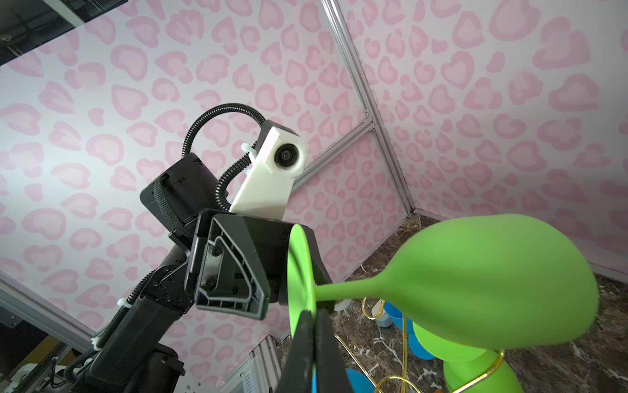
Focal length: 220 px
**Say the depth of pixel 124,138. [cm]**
53.7 cm

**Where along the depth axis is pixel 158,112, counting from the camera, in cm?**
55.3 cm

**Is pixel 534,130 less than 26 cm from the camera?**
no

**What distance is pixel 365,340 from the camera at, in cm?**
61.1 cm

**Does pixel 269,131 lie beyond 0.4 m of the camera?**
no

